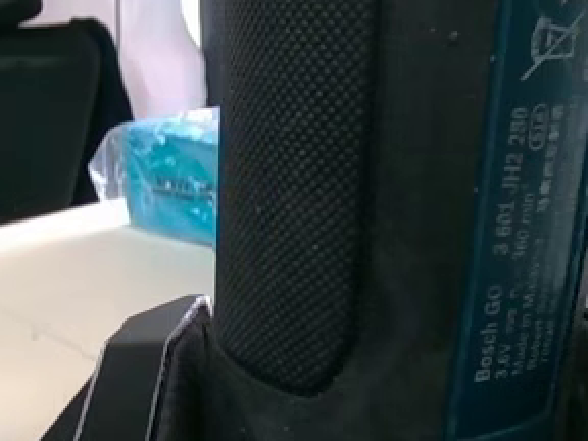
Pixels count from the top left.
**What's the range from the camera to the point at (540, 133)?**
Somewhere near 62 millimetres.

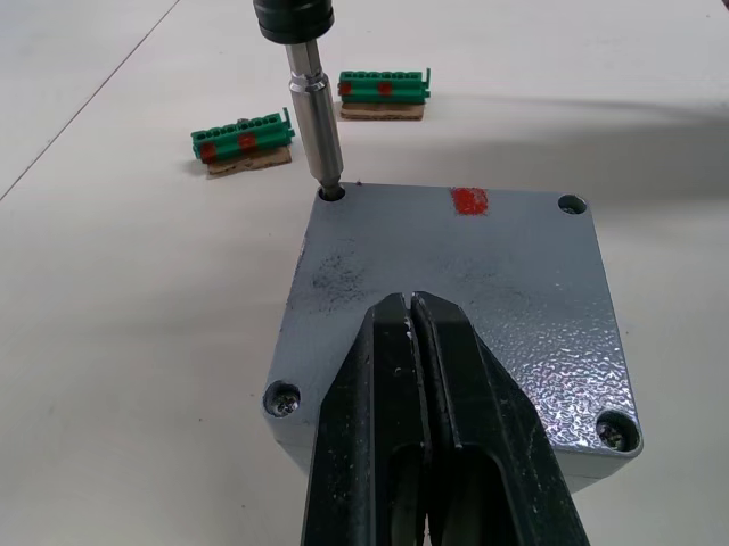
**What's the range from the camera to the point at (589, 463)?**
Somewhere near 87 millimetres.

